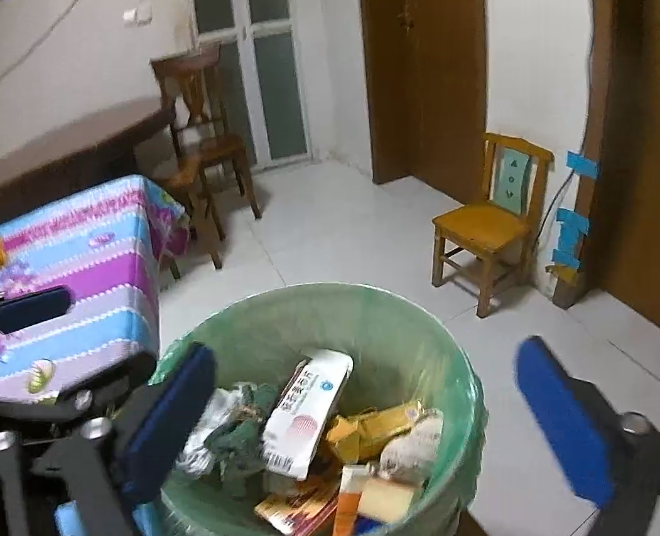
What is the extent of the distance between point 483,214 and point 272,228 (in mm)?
1028

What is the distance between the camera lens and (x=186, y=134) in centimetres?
204.1

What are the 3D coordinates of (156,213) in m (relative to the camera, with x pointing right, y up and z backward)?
(-0.311, 0.091, -0.632)

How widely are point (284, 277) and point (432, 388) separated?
49.12 inches

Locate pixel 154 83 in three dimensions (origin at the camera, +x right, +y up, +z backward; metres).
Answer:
(-1.036, 1.030, -1.871)

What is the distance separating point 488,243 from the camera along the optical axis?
1059 mm

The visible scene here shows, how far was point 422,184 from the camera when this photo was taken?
203.5 cm

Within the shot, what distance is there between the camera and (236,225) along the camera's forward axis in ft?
6.30

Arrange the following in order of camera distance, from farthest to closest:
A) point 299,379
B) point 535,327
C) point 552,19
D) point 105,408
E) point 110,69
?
point 110,69
point 535,327
point 552,19
point 299,379
point 105,408

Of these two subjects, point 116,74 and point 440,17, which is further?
point 116,74

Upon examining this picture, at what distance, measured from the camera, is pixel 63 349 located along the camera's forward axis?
295 mm

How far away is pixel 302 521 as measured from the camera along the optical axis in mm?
255

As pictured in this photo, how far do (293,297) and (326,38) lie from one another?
2.22 metres

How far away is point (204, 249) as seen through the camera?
5.802 feet

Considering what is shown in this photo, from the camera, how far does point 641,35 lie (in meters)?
0.66

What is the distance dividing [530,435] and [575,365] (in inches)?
11.12

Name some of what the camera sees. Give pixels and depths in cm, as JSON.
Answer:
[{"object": "round bin", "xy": [445, 379], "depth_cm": 26.7}, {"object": "white box", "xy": [304, 412], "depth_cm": 30.2}, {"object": "desk", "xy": [113, 267], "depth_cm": 40.4}]

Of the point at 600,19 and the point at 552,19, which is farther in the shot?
the point at 552,19
